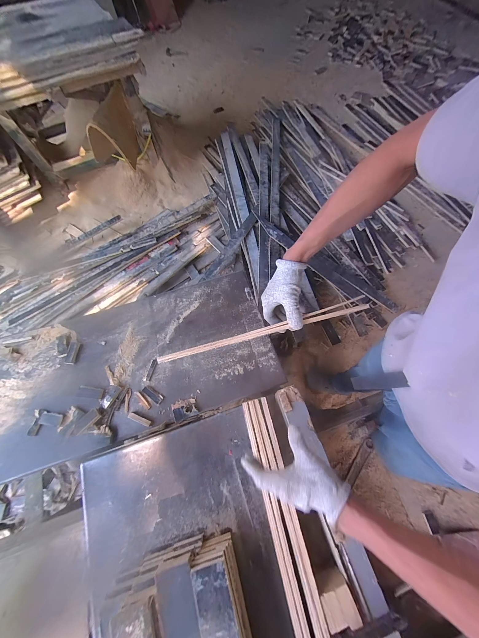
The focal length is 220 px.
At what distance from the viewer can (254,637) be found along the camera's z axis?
1.504ft

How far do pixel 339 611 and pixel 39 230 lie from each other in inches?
89.76

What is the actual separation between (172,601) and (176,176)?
2.234 meters

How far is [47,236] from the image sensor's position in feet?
5.248

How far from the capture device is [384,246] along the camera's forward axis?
1.681 metres

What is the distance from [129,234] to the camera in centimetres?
160.6

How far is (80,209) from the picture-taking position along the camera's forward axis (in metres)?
1.640

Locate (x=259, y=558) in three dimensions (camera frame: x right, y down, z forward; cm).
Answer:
(4.7, 55.3, 51.1)

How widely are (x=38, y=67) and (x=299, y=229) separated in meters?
1.527

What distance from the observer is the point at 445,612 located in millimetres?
262

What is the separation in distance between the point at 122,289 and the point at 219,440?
3.800ft

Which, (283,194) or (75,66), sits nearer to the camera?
(75,66)

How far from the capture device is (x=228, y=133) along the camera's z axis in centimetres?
189.7

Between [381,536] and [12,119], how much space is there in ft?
6.923

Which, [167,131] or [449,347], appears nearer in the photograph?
[449,347]

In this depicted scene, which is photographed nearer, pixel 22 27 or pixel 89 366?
pixel 89 366

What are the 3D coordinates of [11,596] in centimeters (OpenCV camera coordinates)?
(-53.3, 64.9, 51.7)

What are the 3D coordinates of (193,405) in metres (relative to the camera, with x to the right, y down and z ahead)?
(-0.125, 0.233, 0.600)

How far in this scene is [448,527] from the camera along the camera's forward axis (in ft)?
3.788

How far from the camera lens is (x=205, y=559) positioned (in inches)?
16.74

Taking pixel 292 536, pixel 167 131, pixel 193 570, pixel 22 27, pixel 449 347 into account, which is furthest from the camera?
pixel 167 131

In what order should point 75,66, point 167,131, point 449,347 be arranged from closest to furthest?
1. point 449,347
2. point 75,66
3. point 167,131

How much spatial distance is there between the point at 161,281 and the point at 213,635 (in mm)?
1387
